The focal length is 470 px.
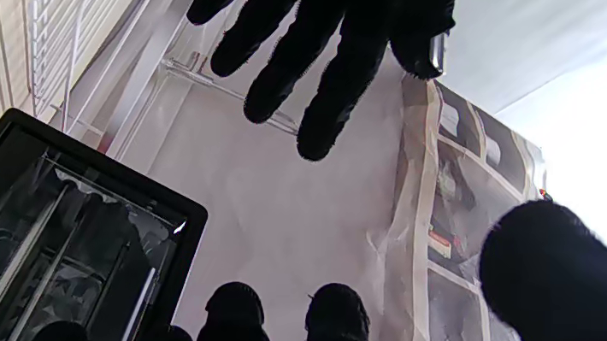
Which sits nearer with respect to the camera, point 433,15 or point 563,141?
point 433,15

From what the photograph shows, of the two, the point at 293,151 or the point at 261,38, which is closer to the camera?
the point at 261,38

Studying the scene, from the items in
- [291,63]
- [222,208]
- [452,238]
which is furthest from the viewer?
[452,238]

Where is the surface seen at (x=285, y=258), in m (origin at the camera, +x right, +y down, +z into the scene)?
(-0.030, 0.137, 0.743)

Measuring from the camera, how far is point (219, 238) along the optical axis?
0.71m

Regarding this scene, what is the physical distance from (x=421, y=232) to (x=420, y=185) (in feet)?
0.32

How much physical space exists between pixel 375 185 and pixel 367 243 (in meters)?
0.12

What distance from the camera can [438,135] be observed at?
3.375 ft

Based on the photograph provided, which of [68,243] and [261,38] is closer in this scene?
[261,38]

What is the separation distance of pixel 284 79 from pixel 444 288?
694mm

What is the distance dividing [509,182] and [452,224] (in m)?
0.22

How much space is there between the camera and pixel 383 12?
222 millimetres

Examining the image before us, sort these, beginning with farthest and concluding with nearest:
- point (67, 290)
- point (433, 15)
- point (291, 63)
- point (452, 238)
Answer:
point (452, 238) > point (67, 290) > point (291, 63) > point (433, 15)

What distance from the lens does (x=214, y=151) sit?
0.77 meters

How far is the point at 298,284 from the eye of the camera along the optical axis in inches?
28.82

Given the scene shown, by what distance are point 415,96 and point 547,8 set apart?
320mm

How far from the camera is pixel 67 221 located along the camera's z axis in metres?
0.31

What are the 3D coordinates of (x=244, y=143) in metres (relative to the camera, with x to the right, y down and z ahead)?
(-0.104, -0.048, 0.804)

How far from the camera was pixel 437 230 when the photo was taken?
90.4 cm

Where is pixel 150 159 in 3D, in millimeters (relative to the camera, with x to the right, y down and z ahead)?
(-240, -17, 706)

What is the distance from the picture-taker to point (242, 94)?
850mm

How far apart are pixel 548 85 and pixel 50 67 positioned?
3.692 ft

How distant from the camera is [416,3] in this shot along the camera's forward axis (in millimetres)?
194
